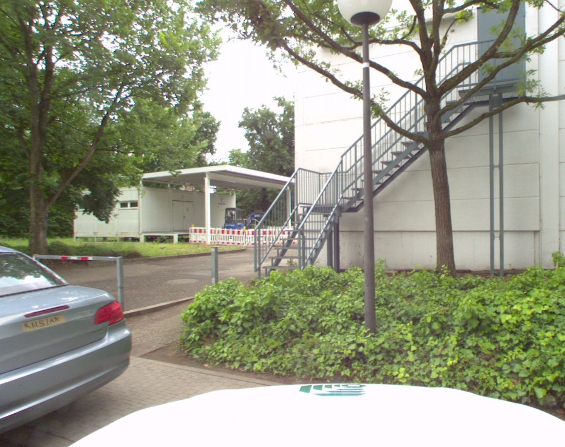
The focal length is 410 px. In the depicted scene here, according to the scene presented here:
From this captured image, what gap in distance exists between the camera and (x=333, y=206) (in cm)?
956

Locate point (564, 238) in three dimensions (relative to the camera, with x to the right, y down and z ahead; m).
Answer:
(6.38, 0.32, 8.51)

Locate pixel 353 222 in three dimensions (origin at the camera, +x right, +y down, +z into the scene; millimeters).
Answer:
(2009, -23, 10982)

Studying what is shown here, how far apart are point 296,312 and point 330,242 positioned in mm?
6027

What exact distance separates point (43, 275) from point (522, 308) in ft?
13.5

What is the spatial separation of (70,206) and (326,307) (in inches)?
508

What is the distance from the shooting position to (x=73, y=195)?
1535cm

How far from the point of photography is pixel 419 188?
1000 cm

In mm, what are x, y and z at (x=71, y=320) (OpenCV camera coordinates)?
(-1482, 686, 3104)

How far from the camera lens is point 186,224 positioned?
104 feet

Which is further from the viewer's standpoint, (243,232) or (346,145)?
(243,232)

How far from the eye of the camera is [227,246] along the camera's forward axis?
75.0ft

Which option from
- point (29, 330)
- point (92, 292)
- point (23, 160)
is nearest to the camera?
point (29, 330)

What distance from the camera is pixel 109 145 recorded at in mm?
14749

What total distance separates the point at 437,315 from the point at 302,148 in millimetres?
8477

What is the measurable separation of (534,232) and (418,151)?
3.26 metres

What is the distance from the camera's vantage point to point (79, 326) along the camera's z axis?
3.12 metres

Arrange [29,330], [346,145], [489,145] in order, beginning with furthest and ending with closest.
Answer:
[346,145] → [489,145] → [29,330]

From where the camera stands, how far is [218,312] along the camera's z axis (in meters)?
5.22

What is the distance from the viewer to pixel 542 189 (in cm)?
868

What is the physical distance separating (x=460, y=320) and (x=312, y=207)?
6835mm

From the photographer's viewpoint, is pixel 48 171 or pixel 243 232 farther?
pixel 243 232

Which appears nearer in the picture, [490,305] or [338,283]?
[490,305]
